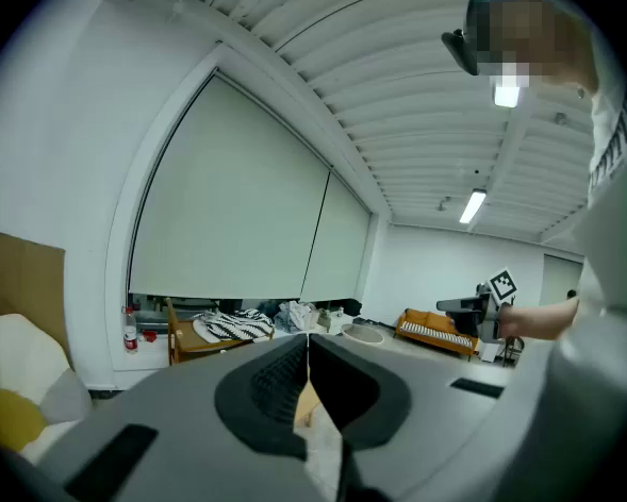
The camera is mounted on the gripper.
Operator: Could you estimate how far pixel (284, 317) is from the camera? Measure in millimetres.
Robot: About 1818 mm from the camera.
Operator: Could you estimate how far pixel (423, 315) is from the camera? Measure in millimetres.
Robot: About 3240 mm from the camera.
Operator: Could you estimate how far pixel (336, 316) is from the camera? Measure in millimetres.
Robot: About 2653 mm from the camera.
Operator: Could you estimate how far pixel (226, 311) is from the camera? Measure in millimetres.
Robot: About 1445 mm from the camera.
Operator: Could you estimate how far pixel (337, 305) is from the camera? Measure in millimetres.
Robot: About 3028 mm from the camera.
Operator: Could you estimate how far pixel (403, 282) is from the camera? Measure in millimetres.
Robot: About 3821 mm from the camera.
